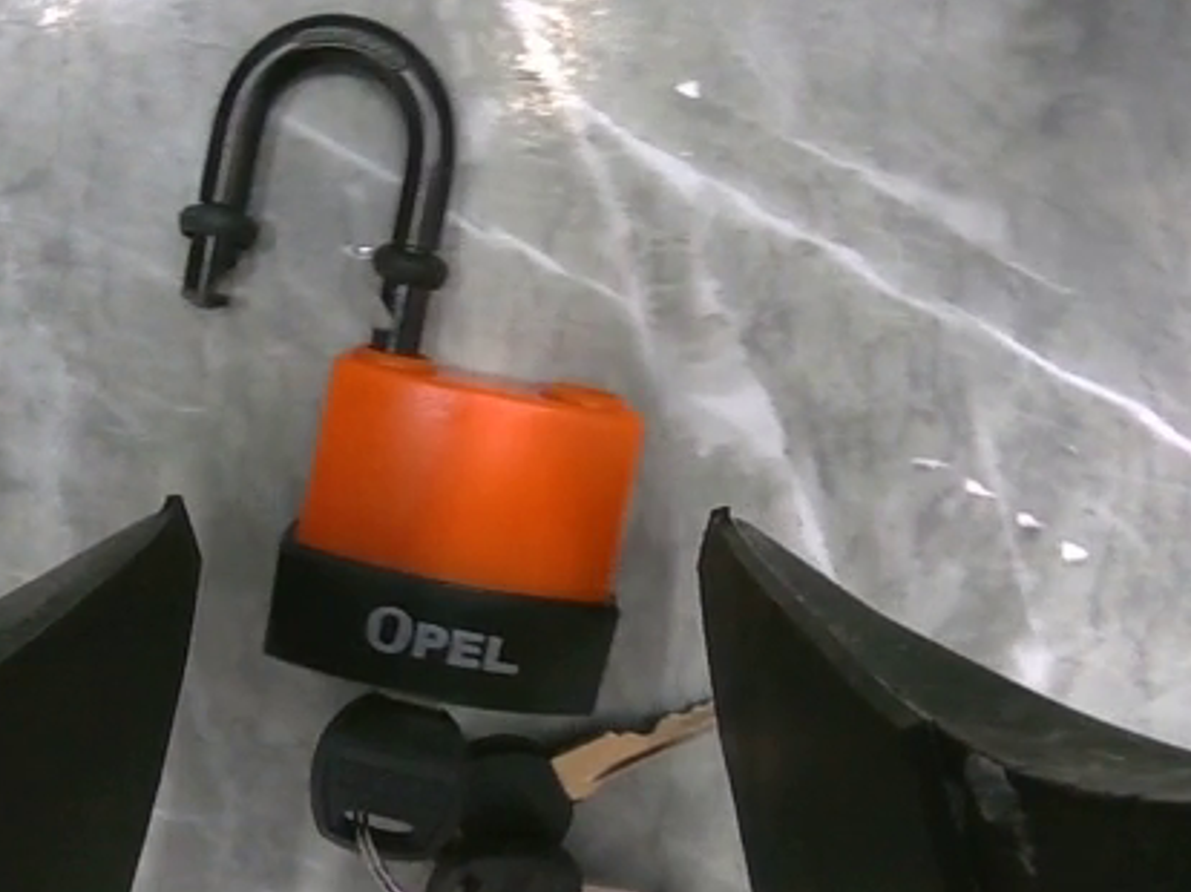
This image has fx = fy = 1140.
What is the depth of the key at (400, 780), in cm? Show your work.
True span ≈ 2.1 cm
Edge pixels: (316, 759), (464, 796)
Apparent span = sqrt((464 - 316)^2 + (796 - 759)^2) = 153 px
Depth = focal length * true span / apparent span = 1140 * 2.1 / 153 = 15.6 cm
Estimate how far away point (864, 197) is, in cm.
16.0
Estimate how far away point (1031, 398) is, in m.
0.169
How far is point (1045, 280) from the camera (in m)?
0.165
